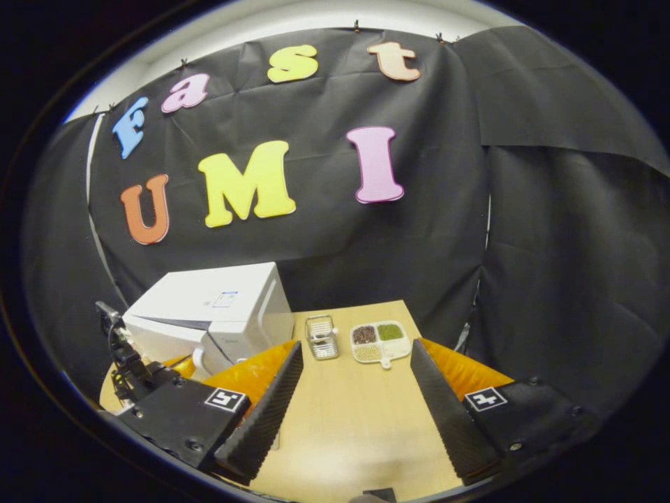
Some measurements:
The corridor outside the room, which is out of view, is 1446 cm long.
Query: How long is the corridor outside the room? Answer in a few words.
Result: 1446 cm
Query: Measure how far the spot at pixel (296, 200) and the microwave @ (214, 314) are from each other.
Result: 52.0 centimetres.
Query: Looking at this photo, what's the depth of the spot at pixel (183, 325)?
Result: 36.9 centimetres.
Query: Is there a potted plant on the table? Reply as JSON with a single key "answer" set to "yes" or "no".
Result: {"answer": "no"}
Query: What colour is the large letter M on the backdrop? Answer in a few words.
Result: Yellow
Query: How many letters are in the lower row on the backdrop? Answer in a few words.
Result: Three letters
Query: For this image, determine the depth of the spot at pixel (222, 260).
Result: 81.2 centimetres.
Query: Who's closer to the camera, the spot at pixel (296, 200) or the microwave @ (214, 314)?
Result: The microwave @ (214, 314).
